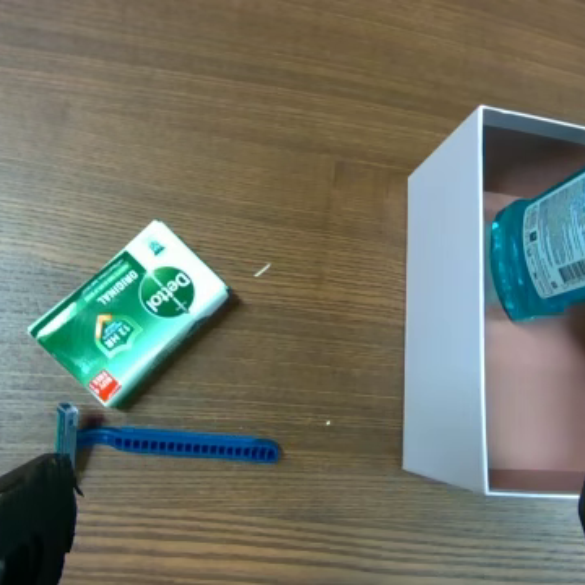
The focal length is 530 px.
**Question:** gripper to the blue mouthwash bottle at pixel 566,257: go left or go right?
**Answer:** Right

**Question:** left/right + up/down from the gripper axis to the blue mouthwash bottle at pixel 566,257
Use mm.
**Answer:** Right 128 millimeters / down 35 millimeters

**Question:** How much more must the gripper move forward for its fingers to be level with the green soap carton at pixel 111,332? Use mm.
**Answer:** 157 millimeters

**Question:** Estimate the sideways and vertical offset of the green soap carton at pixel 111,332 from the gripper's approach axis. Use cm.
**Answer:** Left 10.9 centimeters / down 6.1 centimeters

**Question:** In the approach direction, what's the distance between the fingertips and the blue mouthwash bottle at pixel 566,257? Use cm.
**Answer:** 19.3 centimeters

